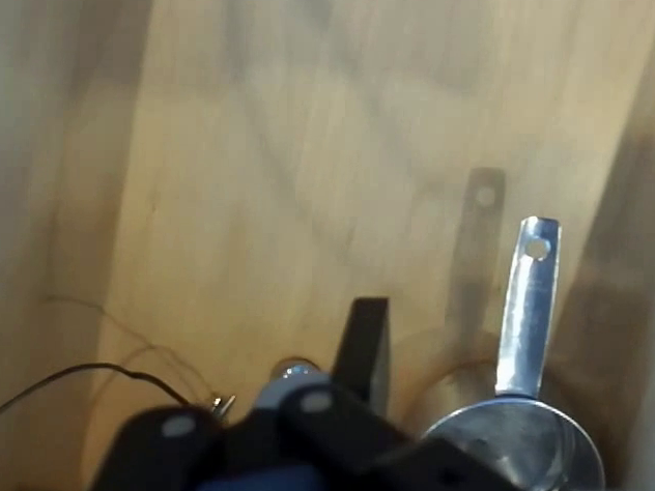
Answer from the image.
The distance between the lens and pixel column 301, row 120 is 11.8 inches.
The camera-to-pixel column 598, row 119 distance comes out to 11.3 inches.
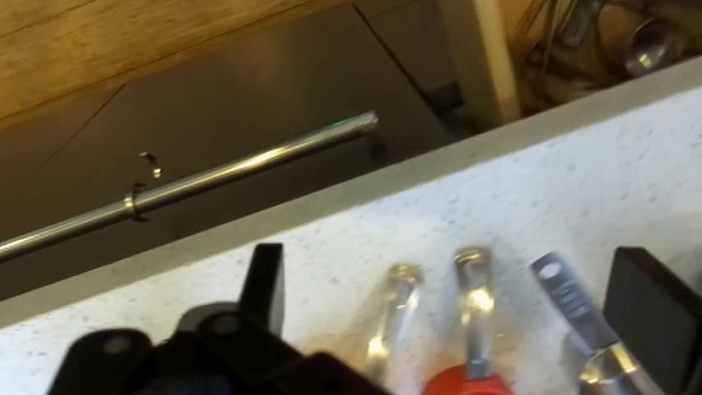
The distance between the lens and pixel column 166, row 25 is 46.3 inches.
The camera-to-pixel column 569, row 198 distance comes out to 12.6 inches.
